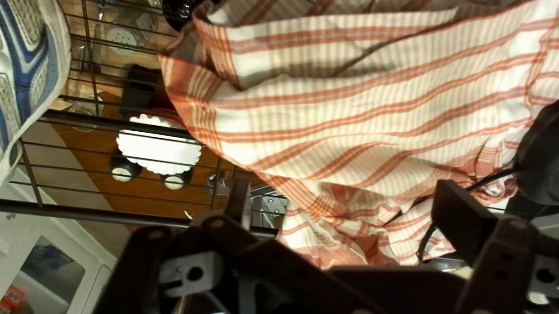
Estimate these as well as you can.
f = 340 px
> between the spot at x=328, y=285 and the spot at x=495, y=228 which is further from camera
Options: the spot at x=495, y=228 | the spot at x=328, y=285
the spot at x=495, y=228
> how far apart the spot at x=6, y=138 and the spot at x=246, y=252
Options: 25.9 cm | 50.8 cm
25.9 cm
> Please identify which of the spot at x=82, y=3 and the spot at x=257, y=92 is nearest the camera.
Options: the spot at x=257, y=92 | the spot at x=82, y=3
the spot at x=257, y=92
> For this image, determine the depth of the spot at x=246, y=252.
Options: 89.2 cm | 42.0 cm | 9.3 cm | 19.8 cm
9.3 cm
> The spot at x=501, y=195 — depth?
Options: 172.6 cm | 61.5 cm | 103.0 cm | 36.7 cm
36.7 cm
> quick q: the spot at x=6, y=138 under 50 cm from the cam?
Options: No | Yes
Yes
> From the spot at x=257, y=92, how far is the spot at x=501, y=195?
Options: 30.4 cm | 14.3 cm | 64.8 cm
30.4 cm
